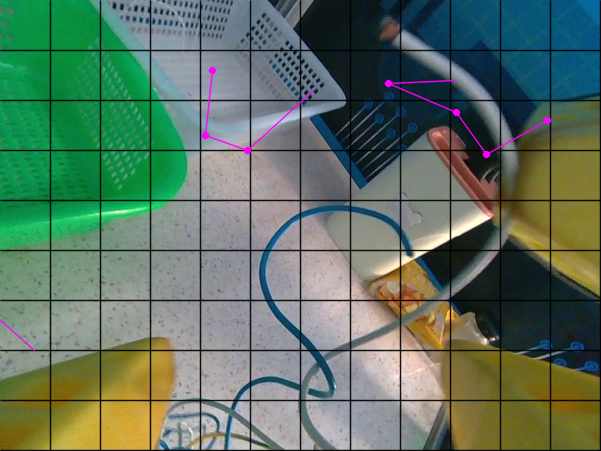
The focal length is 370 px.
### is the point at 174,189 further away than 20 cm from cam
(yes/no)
yes

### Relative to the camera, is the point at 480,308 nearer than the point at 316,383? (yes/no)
no

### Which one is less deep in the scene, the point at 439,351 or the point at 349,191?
The nearer one is the point at 439,351.

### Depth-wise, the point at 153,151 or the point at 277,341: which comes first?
It's the point at 153,151.

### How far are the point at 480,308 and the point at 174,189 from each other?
61.2 cm or so.

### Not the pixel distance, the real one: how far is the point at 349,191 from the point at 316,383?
Approximately 36.0 cm.

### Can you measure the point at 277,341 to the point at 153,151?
Somewhere around 22.8 cm.

